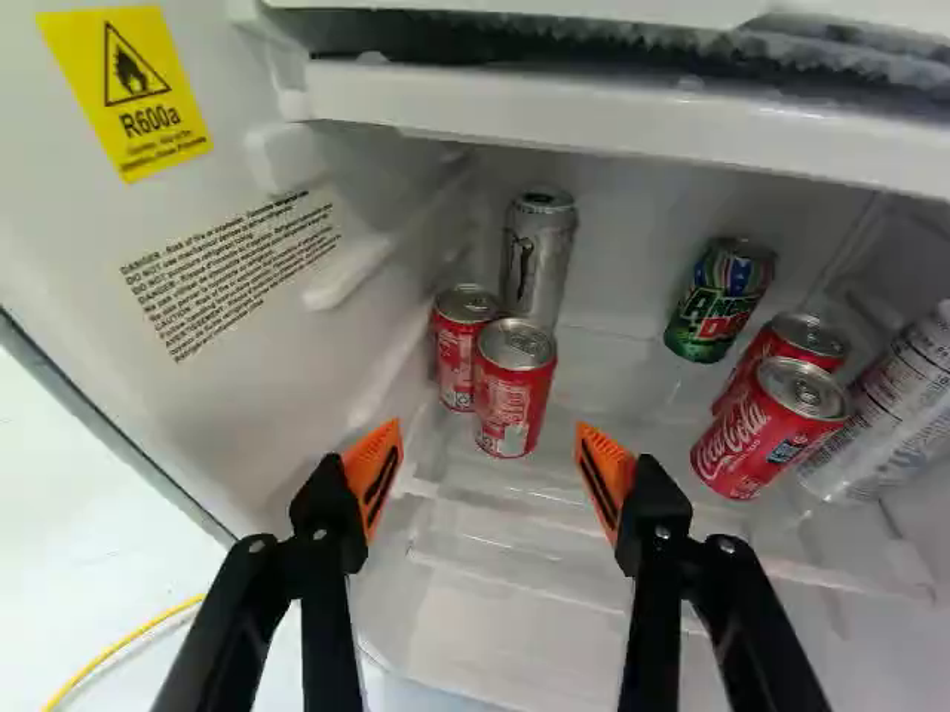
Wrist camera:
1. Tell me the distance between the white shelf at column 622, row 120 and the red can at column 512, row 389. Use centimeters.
roughly 16.3 centimeters
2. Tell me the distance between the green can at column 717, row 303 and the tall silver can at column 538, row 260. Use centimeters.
roughly 18.3 centimeters
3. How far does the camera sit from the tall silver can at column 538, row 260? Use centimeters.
roughly 31.0 centimeters
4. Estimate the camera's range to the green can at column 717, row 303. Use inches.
roughly 13.4 inches
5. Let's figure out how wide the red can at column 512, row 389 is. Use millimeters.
roughly 54 millimeters
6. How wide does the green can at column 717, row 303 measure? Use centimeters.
roughly 6.8 centimeters
